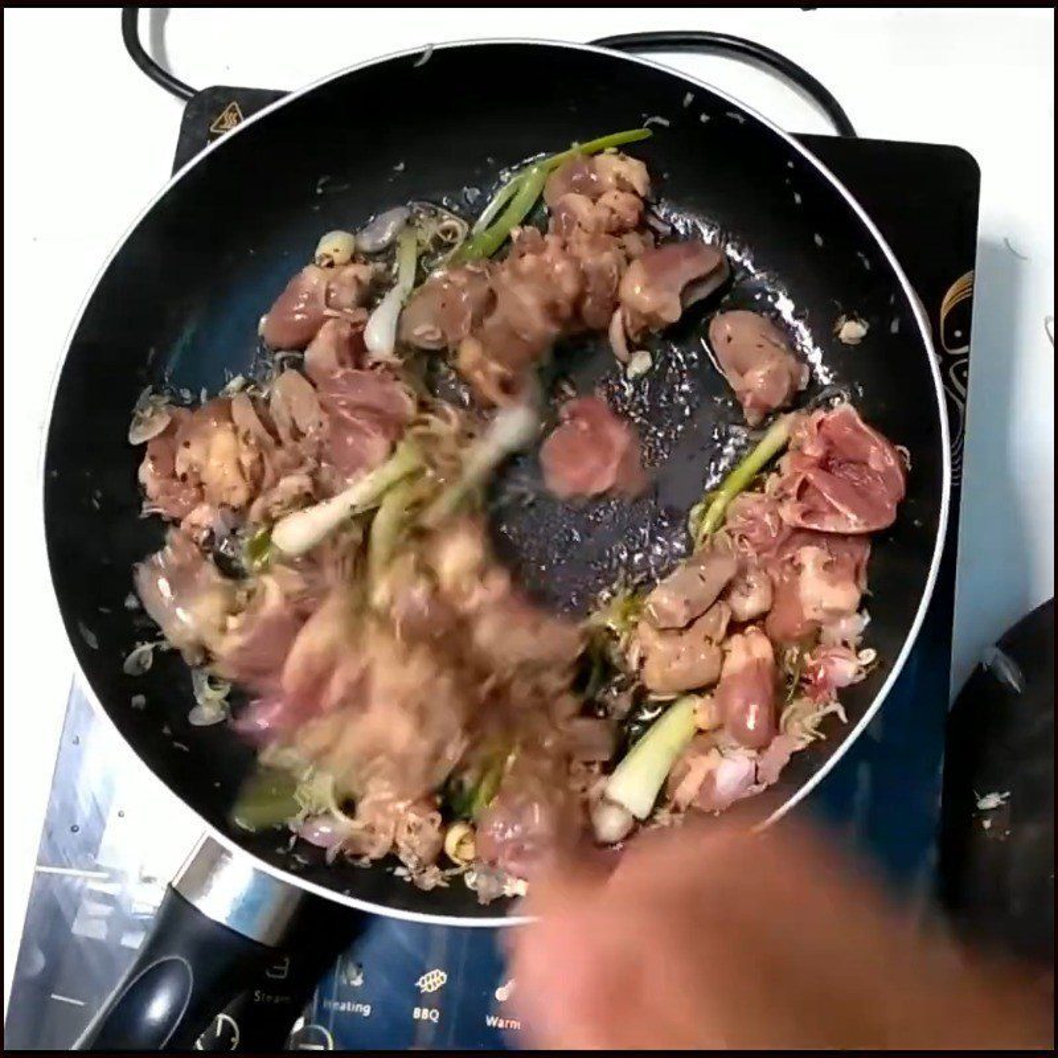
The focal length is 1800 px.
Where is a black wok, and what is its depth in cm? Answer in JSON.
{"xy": [442, 154], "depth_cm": 61.9}
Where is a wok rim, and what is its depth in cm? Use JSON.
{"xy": [422, 57], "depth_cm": 58.6}
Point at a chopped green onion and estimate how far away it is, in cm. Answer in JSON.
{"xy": [529, 195], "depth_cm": 61.1}
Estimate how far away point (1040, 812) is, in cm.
54.1
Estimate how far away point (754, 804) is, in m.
0.548
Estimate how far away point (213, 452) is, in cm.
58.6
